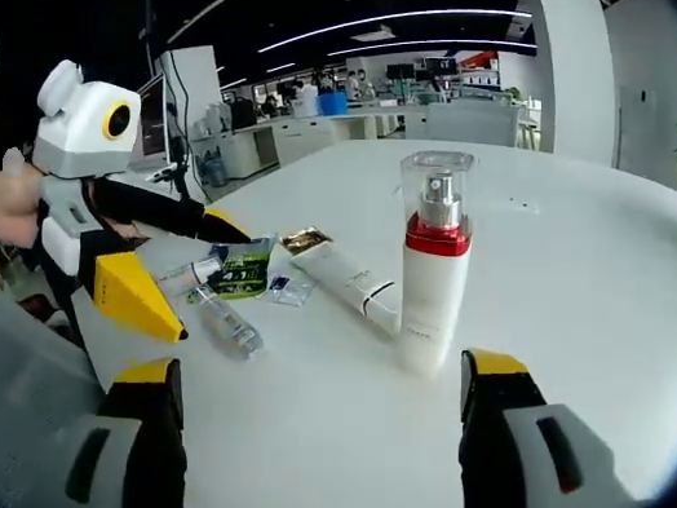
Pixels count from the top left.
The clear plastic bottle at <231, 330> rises 3.0 centimeters from the table.
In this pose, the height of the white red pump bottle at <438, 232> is 16.5 centimeters.
